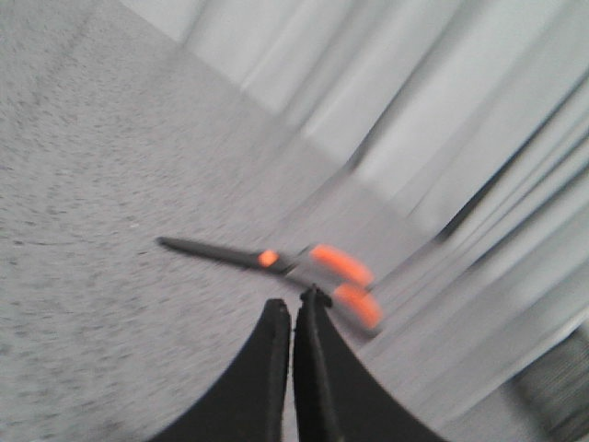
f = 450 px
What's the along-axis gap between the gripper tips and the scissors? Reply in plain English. The fingertips would draw level with the scissors after a forward move of 22.2 cm.
